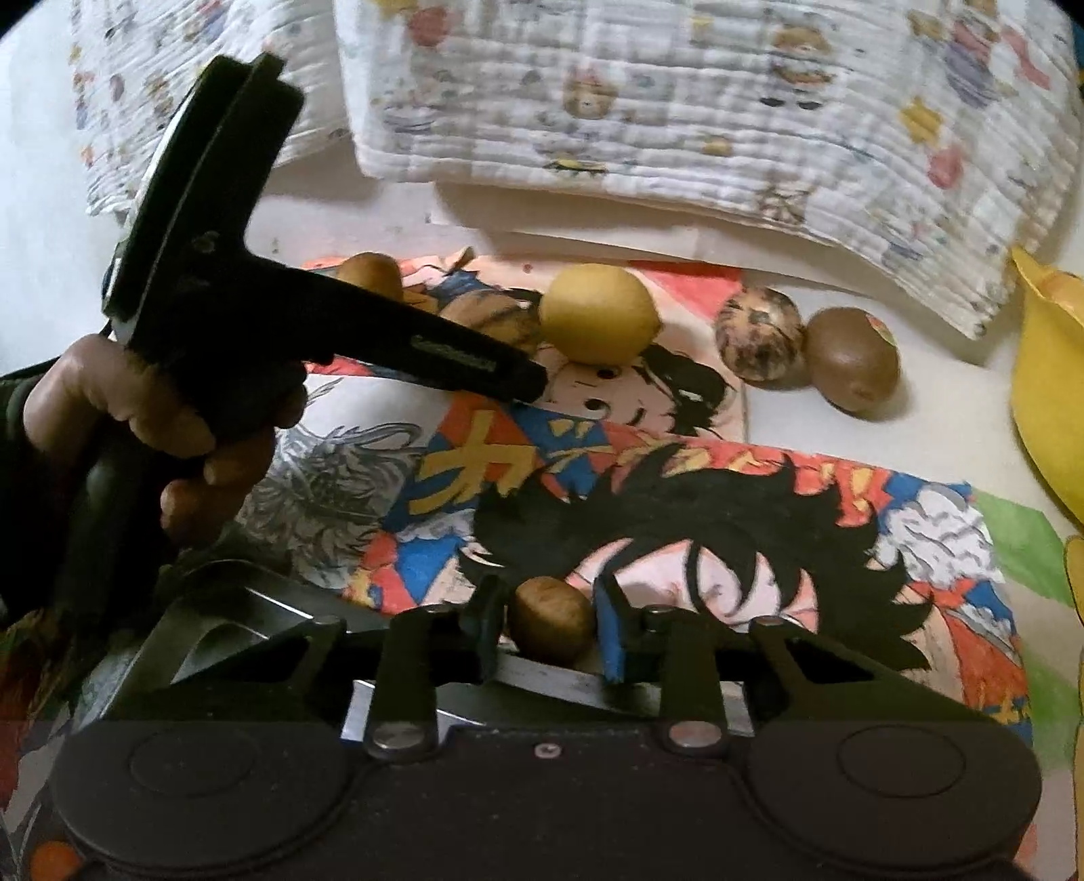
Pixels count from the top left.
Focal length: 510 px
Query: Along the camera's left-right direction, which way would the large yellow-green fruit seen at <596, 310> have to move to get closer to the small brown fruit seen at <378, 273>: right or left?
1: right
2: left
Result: 2
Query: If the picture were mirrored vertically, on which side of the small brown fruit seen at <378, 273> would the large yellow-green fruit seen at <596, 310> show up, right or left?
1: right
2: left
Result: 1
